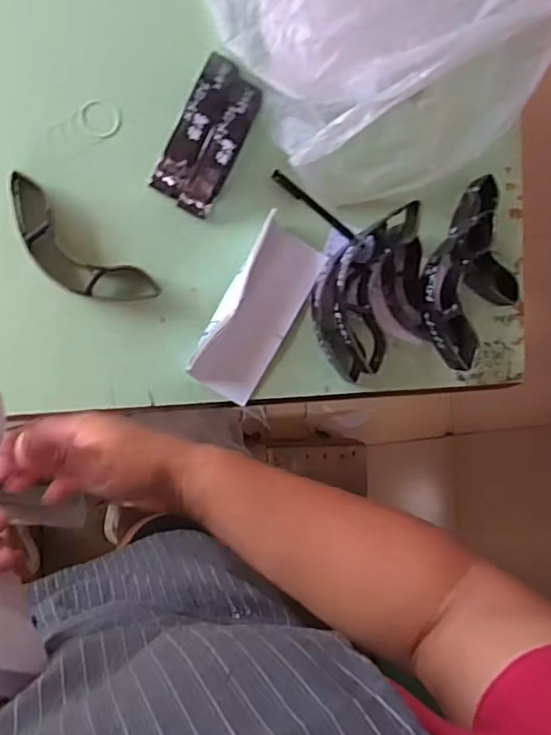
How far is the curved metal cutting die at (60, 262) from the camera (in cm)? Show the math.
Endpoints: (10, 176), (158, 295)
True span: about 20.8 cm
Apparent span = sqrt((158 - 10)^2 + (295 - 176)^2) = 190 px
Focal length: about 590 px
Depth = focal length * true span / apparent span = 590 * 20.8 / 190 = 64.6 cm
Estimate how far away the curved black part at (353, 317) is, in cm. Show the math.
Endpoints: (349, 240), (352, 383)
True span: about 16.5 cm
Apparent span = sqrt((352 - 349)^2 + (383 - 240)^2) = 143 px
Depth = focal length * true span / apparent span = 590 * 16.5 / 143 = 68.1 cm
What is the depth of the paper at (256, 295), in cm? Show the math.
Endpoints: (298, 236), (214, 392)
True span: about 20.2 cm
Apparent span = sqrt((298 - 214)^2 + (392 - 236)^2) = 177 px
Depth = focal length * true span / apparent span = 590 * 20.2 / 177 = 67.3 cm
